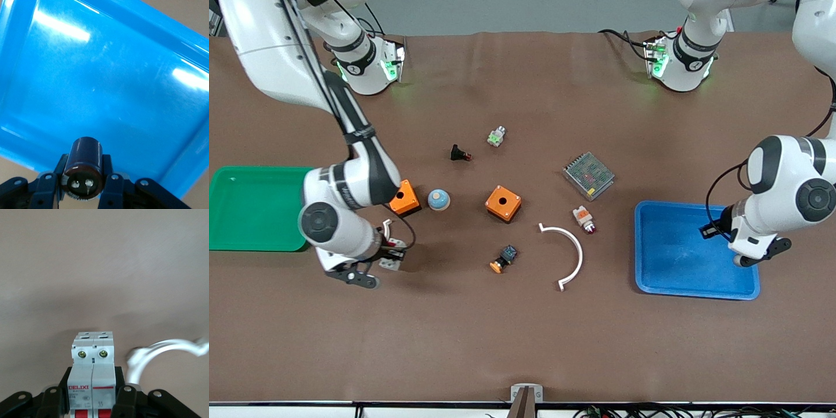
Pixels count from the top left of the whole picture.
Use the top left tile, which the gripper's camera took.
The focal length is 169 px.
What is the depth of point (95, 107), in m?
0.251
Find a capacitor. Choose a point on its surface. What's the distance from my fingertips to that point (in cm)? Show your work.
Where the fingertips would meet: at (85, 170), depth ≈ 16.4 cm
Capacitor: at (83, 165), depth ≈ 12.0 cm
Forward = object depth - fingertip depth = 12.0 - 16.4 = -4.4 cm
Right of the fingertips ≈ 0.1 cm
Down from the fingertips ≈ -2.0 cm
Total distance = √(forward² + right² + down²) = √((-4.4)² + 0.1² + (-2.0)²) = 4.8 cm
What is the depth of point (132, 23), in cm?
20.4
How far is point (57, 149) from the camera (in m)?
0.274
